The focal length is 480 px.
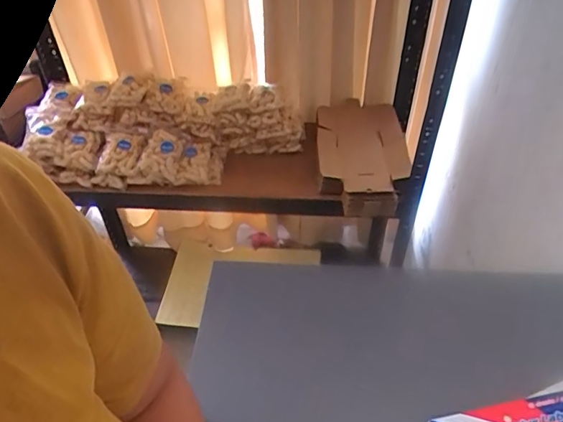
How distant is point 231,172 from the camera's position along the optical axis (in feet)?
3.542

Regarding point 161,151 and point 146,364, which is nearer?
point 146,364

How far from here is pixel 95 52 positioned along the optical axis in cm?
108.6

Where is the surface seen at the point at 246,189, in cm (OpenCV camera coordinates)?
(-7.6, -4.8, 104.3)

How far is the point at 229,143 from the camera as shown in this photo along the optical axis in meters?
1.073

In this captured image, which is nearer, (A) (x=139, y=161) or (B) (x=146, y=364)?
(B) (x=146, y=364)

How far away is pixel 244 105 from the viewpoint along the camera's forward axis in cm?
97.2

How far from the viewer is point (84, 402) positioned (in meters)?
0.229

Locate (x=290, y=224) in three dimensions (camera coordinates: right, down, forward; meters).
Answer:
(0.027, 0.041, 1.463)

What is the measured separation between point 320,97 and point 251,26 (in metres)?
0.206

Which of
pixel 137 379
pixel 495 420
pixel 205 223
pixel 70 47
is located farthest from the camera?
pixel 205 223

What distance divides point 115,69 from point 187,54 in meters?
0.192

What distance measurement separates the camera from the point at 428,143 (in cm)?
82.6

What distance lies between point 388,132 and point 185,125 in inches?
16.76

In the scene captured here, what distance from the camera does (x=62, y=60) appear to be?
1.095 m

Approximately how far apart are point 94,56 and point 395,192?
2.436 ft

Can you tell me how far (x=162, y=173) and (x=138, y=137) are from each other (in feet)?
0.343

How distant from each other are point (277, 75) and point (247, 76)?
0.079 m

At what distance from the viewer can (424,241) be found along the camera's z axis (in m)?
1.427

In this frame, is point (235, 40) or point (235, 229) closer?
point (235, 40)

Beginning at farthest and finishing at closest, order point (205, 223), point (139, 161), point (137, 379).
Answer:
point (205, 223) > point (139, 161) > point (137, 379)

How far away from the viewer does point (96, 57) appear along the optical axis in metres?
1.096

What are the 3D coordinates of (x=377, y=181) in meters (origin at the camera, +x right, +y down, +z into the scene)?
(0.195, -0.061, 0.973)
